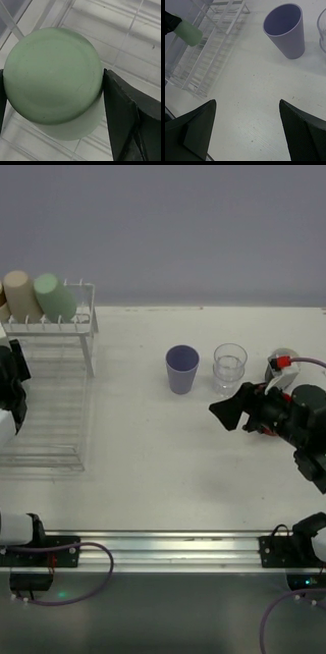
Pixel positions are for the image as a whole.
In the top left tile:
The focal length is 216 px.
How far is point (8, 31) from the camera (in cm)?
35.7
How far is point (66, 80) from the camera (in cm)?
12.2
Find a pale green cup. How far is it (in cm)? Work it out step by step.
Location: (52, 68)
Edges: (4, 84), (102, 83)
Size in pixels = √((102 − 4)² + (84 − 83)²) = 98 px
Physical size ≈ 5.8 cm
Distance = focal length × physical size / size in pixels = 216 × 5.8 / 98 = 12.8 cm
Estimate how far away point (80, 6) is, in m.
0.343
